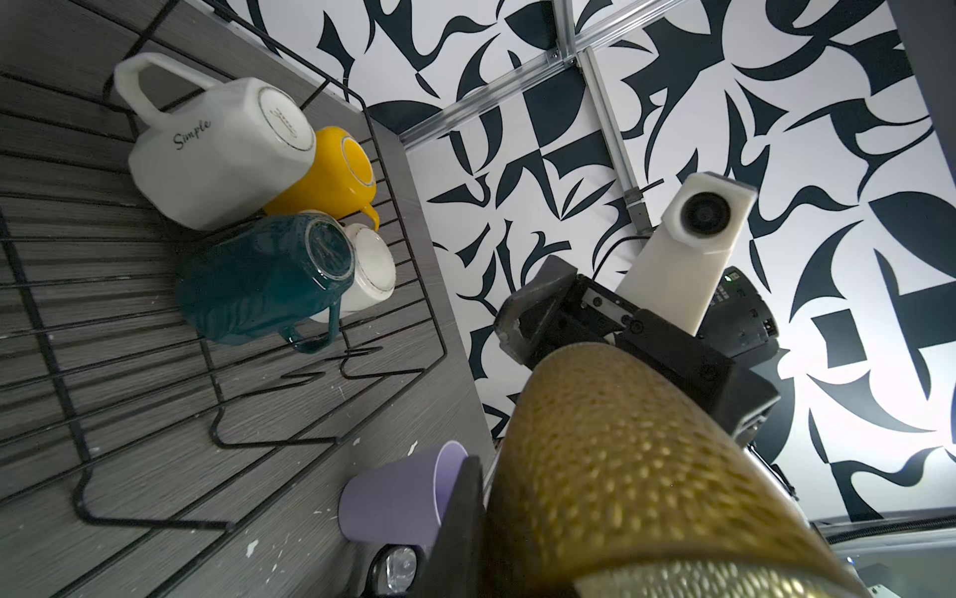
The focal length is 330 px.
1. Turn this picture upside down. Is the lilac tumbler then on the left or right of the white mug at (224, 152)?
Left
2. Does a band rising from the image's bottom edge touch the white mug at (224, 152) before it touches the lilac tumbler?
No
3. Suppose the left side of the image were blacked out. Would the white mug at (224, 152) be hidden?
Yes
4. After mirroring the image top-to-bottom, which would appear higher, the yellow mug at (333, 190) or the lilac tumbler?
The lilac tumbler
